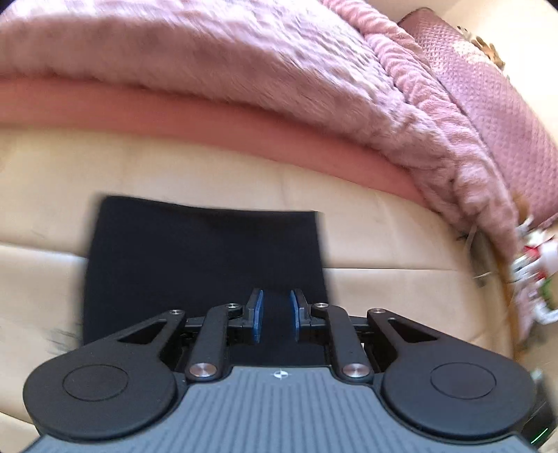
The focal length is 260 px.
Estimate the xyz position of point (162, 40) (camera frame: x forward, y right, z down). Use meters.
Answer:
(0.251, -0.157, -0.256)

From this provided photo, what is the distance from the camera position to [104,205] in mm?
232

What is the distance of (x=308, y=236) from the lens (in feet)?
1.072

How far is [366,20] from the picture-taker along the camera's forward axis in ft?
3.132

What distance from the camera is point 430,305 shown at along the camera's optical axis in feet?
1.321

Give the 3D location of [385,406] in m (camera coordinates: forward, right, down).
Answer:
(0.046, 0.024, 0.040)

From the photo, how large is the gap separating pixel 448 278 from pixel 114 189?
0.608 m

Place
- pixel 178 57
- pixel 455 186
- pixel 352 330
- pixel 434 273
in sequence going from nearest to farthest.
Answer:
pixel 352 330 < pixel 178 57 < pixel 434 273 < pixel 455 186

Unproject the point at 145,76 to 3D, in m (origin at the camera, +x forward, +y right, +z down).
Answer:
(0.278, -0.185, -0.216)

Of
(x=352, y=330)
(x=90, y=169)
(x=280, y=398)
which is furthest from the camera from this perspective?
(x=90, y=169)

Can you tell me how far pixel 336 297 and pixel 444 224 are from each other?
435 millimetres

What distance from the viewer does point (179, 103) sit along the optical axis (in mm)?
319

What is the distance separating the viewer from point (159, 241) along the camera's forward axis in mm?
243

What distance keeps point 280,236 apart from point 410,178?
409mm

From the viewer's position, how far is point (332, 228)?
0.369m

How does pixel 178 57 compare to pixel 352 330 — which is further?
pixel 178 57

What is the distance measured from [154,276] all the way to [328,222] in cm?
24.5

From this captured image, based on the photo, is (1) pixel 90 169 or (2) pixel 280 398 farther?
(1) pixel 90 169

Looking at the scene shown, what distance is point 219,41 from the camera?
28.1cm

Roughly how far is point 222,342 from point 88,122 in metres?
0.349

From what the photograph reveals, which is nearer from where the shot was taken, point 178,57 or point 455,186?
point 178,57

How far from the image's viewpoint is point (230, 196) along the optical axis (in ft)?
1.030

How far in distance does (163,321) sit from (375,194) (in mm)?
449
